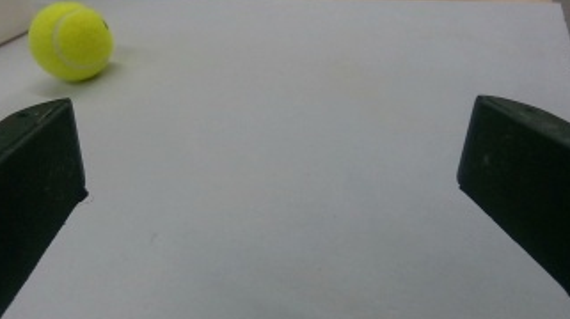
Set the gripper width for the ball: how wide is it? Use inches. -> 2.5 in
